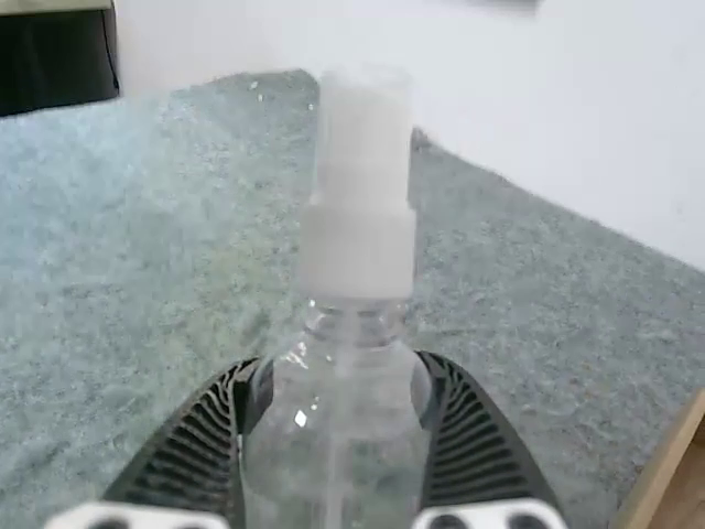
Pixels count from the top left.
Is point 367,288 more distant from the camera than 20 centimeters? Nope.
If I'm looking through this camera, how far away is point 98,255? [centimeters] Around 33.4 centimeters.
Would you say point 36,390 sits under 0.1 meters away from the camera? Nope.
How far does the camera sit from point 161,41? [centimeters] Around 88.2 centimeters.
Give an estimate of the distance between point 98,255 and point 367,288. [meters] Around 0.292 meters.
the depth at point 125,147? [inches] Around 17.4 inches.
